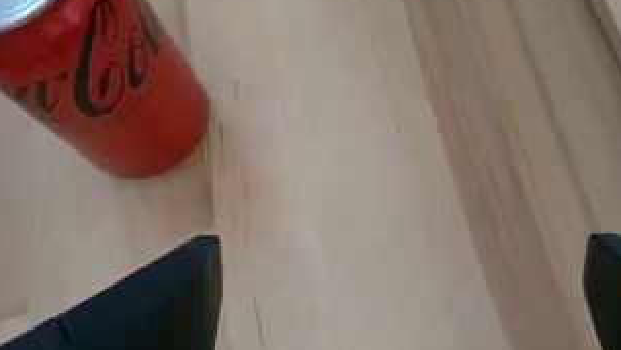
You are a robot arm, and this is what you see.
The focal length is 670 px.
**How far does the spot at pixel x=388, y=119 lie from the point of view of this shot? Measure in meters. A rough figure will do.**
0.31 m

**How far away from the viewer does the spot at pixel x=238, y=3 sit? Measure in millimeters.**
356 mm

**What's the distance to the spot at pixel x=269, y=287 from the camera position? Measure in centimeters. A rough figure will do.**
29 cm

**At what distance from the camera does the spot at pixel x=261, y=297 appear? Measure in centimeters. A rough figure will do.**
29 cm

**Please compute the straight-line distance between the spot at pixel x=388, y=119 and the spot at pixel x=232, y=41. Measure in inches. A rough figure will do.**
4 in

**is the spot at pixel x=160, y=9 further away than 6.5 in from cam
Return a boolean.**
true

